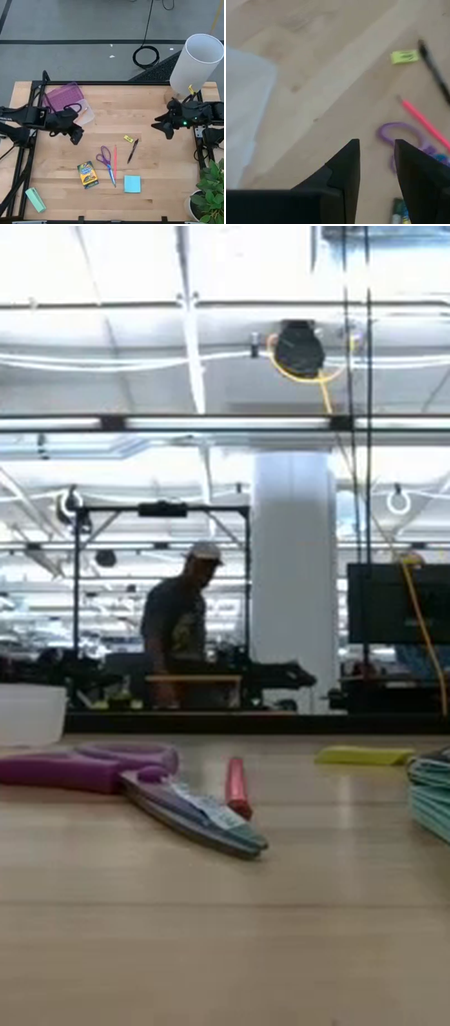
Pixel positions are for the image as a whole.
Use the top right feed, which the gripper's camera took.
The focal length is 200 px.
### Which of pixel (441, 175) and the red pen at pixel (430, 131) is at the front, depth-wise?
It looks like pixel (441, 175) is nearer.

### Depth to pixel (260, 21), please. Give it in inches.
The depth is 11.6 in.

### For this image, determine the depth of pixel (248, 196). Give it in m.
Its depth is about 0.037 m.

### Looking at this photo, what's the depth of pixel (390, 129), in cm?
29.8 cm, roughly.

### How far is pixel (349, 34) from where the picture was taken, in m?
Somewhere near 0.325 m.

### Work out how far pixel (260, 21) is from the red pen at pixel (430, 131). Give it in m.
Roughly 0.303 m.

